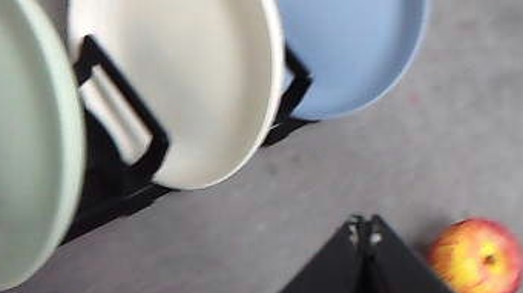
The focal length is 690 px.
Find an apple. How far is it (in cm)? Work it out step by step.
Position in the image: (477, 255)
Opposite edges: (447, 227), (512, 292)
Size in the image = √((512 − 447)² + (292 − 227)²) = 92 px
Real size ≈ 7.1 cm
Distance from the camera = focal length × real size / size in the image = 690 × 7.1 / 92 = 53.2 cm
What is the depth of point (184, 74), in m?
0.508
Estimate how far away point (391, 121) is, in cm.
67.5
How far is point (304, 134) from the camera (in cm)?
62.6
